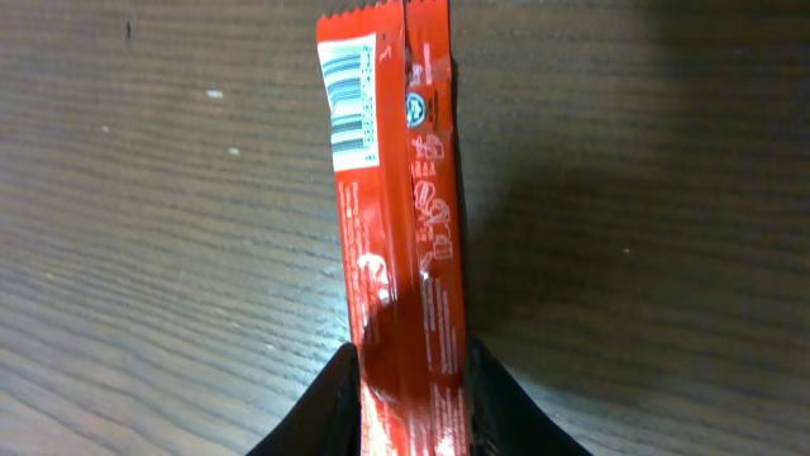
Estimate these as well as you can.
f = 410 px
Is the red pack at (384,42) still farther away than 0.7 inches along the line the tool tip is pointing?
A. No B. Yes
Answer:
B.
